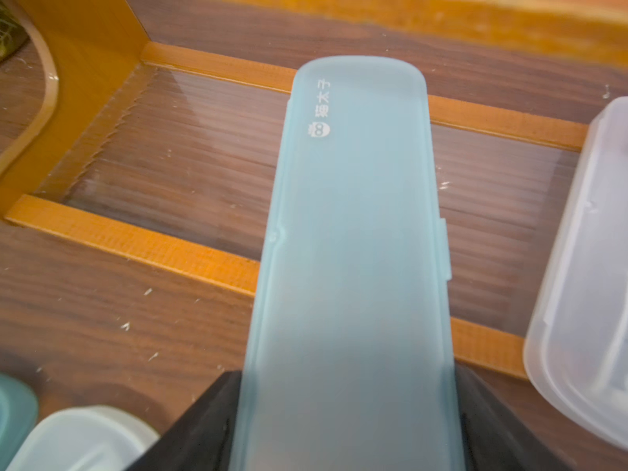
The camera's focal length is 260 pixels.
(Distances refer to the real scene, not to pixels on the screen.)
direct distance the spot at x=435, y=301–the spot at x=176, y=268 ... 16.1 centimeters
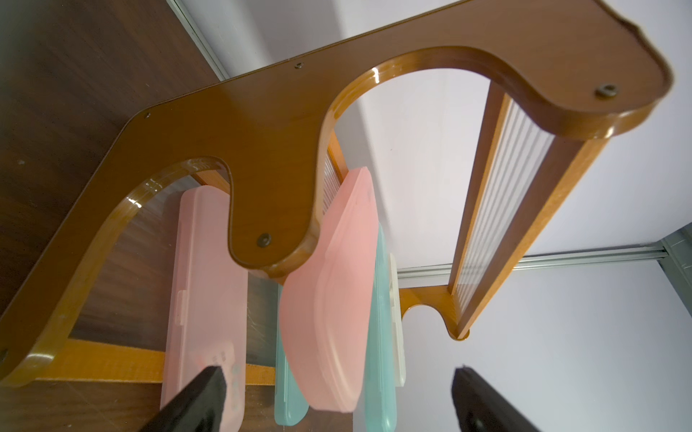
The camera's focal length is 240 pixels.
direct distance the spot at x=555, y=271–the spot at x=456, y=305 ... 50.4 centimeters
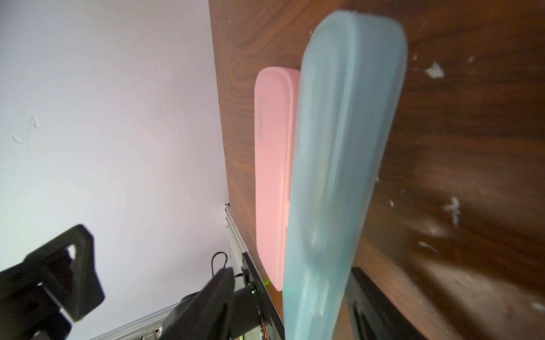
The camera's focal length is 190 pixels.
direct distance the spot at x=218, y=187–the spot at x=481, y=150 ... 57.6 centimeters
